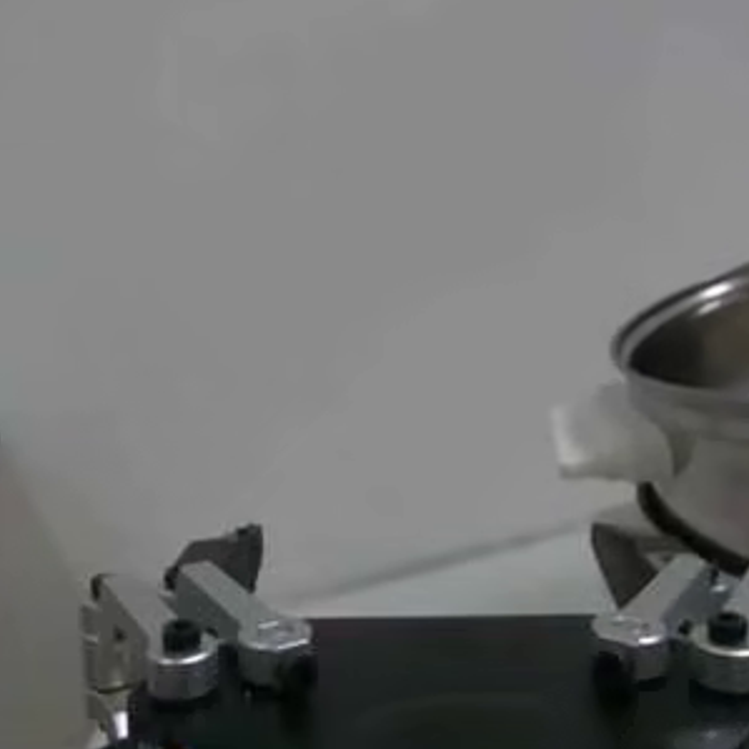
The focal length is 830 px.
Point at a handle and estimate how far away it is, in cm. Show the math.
Position in the image: (609, 442)
Endpoints: (554, 446), (658, 428)
Span in pixels = sqrt((658 - 554)^2 + (446 - 428)^2) = 106 px
True span: about 4.7 cm
Distance = focal length * true span / span in pixels = 830 * 4.7 / 106 = 36.8 cm
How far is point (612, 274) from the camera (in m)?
0.67
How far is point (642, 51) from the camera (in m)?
0.63
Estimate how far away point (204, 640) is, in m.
0.16
